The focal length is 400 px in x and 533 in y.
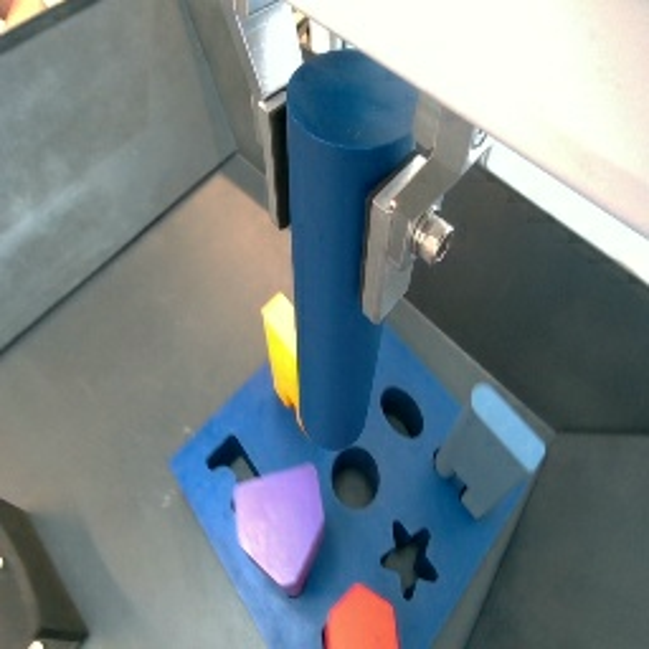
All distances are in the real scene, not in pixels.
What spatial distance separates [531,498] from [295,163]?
0.38m

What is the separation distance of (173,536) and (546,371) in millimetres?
391

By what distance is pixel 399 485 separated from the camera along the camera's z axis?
1.146 ft

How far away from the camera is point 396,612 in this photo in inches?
12.16

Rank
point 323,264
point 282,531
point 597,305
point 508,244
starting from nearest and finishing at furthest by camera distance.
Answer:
1. point 323,264
2. point 282,531
3. point 597,305
4. point 508,244

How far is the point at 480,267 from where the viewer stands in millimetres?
410

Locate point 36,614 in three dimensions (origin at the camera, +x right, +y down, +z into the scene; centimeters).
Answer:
(-21.0, 16.3, 29.3)

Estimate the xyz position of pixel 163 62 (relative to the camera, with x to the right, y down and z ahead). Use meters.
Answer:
(-0.213, -0.273, 0.544)

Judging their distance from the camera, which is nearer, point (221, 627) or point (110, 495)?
point (221, 627)

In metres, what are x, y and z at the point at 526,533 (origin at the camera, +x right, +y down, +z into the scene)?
(0.194, 0.146, 0.365)

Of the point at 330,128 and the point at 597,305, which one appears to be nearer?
the point at 330,128

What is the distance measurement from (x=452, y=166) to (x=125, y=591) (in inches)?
15.71

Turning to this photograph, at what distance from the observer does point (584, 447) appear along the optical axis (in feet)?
1.25

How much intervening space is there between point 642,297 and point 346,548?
289mm

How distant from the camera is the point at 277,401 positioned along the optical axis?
0.38 meters

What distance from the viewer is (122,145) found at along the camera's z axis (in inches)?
20.53

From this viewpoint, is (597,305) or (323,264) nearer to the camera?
(323,264)

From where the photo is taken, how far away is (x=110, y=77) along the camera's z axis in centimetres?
51.2

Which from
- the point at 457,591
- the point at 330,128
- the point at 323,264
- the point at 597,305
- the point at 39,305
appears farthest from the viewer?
the point at 39,305

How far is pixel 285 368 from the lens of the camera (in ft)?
1.06

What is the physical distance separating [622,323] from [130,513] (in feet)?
1.55

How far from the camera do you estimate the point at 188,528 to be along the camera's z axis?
383 millimetres

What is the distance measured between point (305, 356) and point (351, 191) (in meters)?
0.08
